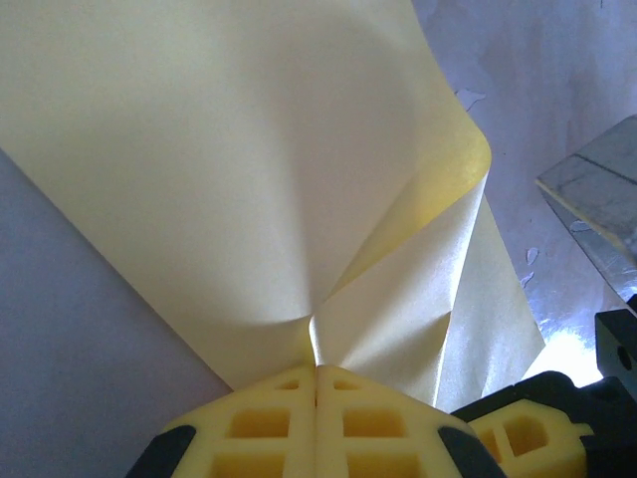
Measure how far point (145,243) and point (332,63) are from each other. (Unit: cm) No need to be exact. Say it as you would aloud.
Answer: Six centimetres.
Tell me if point (63,274) is nearer to the camera than 3 centimetres.
Answer: No.
Depth estimate for point (145,243), please. (Unit: cm) No need to be exact. Say it as you would aloud.
Answer: Seven centimetres.
From this vantage point, how far off is point (332,63)? (Unit: cm) No need to be exact. Say it as you would aloud.
Answer: Nine centimetres.
Distance of point (491,280) from the lens? (Unit: cm) No need to be exact. Say it as you would aloud.
Answer: Fourteen centimetres.
